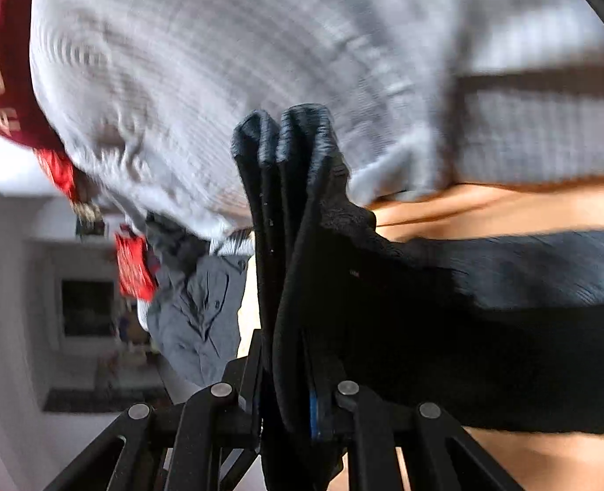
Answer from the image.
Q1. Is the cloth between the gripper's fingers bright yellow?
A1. No, the cloth between the gripper's fingers is black.

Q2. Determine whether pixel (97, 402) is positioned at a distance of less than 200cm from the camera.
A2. no

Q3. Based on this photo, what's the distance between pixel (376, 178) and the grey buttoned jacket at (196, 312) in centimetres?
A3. 67.1

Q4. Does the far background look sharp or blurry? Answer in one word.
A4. Blurry

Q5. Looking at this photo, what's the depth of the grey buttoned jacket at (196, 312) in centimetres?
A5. 74.8

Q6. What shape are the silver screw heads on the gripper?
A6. The silver screw heads are round.

